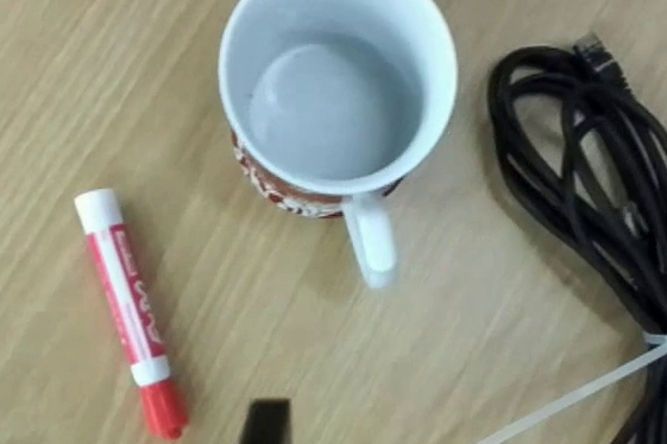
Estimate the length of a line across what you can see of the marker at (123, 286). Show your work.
Physical span ≈ 12.1 cm
Endpoints: (92, 191), (174, 438)
Span in pixels = √((174 − 92)² + (438 − 191)²) = 260 px
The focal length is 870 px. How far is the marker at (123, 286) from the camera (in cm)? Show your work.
Depth = focal length × physical span / span in pixels = 870 × 12.1 / 260 = 40.5 cm
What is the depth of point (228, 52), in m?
0.333
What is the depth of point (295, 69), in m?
0.420
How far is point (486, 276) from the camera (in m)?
0.438
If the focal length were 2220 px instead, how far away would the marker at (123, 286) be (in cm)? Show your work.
Depth = focal length × physical span / span in pixels = 2220 × 12.1 / 260 = 103.3 cm
